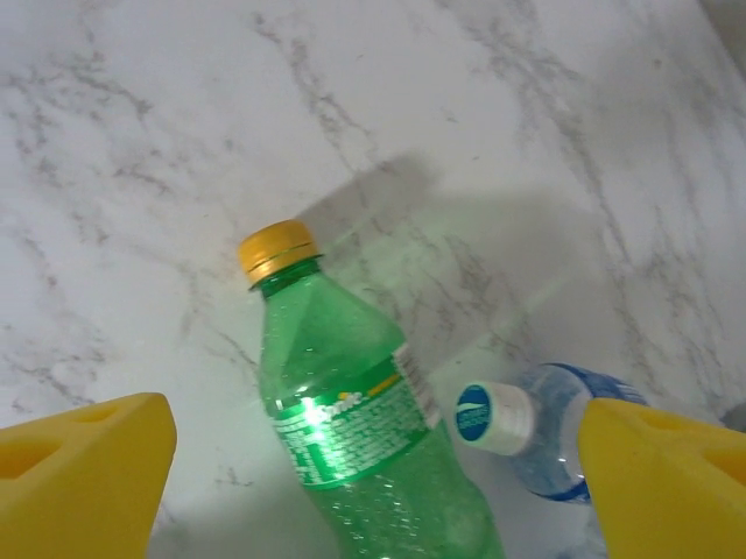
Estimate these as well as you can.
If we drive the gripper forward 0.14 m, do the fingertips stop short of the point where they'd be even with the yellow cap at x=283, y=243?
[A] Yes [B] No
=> B
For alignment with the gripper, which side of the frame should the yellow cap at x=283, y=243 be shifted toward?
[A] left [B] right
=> B
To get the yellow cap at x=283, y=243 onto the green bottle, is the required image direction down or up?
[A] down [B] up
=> A
